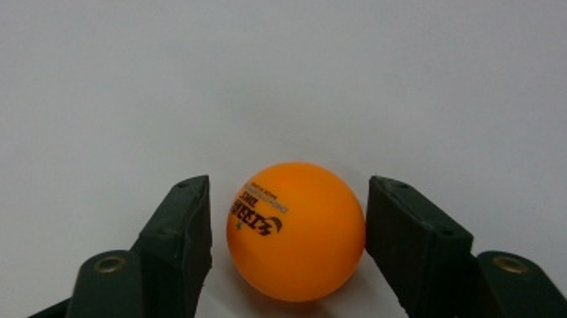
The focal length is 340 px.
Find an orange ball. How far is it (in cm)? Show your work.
Location: (295, 231)
Edge pixels: (296, 162), (296, 302)
Size in the image = 302 - 162 = 140 px
True size ≈ 3.5 cm
Distance = focal length × true size / size in the image = 340 × 3.5 / 140 = 8.5 cm
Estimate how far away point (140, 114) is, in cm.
14.0
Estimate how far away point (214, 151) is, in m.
0.133
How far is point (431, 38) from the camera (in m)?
0.157
